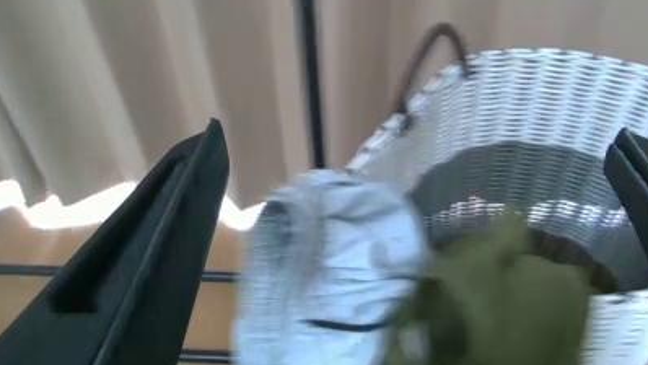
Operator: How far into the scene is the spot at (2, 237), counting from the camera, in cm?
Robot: approx. 102.3cm
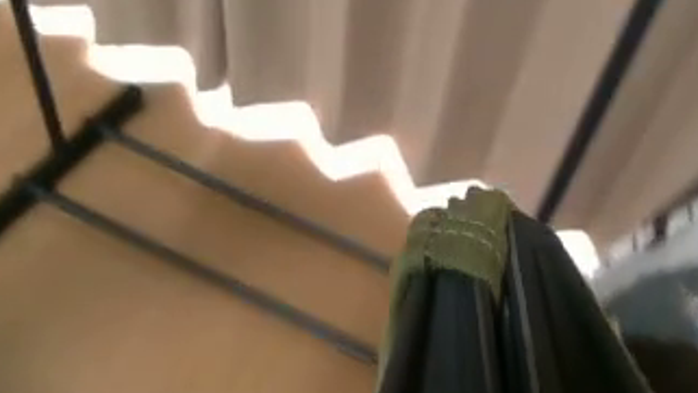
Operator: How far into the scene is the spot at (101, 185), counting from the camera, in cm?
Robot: approx. 113.1cm
